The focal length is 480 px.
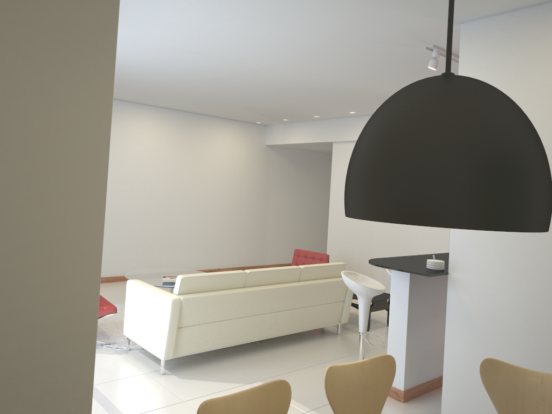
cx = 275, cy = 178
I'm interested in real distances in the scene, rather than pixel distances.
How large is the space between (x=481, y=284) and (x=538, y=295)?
1.30 ft

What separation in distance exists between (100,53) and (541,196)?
6.53 ft

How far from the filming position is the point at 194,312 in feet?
14.7

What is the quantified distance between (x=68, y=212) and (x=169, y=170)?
688 cm

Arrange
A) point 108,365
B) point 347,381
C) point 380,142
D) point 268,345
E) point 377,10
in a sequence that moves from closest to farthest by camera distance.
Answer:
point 380,142 → point 347,381 → point 377,10 → point 108,365 → point 268,345

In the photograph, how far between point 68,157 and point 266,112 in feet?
22.2

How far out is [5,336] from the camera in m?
2.07

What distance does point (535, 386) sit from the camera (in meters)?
2.59

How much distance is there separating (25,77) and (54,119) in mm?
211

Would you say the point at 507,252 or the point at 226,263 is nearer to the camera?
the point at 507,252

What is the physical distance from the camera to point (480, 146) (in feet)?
3.93

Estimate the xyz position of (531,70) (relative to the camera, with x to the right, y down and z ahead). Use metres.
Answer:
(1.81, -0.76, 3.37)

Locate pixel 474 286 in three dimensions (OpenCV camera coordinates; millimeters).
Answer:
(1492, 809, 3585)

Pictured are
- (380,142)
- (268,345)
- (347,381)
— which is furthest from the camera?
(268,345)

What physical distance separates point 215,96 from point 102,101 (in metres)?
5.30

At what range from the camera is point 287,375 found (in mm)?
4584

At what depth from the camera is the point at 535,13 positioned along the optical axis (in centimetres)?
338

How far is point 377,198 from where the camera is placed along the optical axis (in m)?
1.29

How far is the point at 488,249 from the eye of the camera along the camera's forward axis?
352 centimetres

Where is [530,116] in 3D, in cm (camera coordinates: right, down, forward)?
(179, -44, 336)

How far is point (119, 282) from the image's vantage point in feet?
27.5

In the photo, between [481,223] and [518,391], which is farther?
[518,391]

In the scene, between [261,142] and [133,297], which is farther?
[261,142]
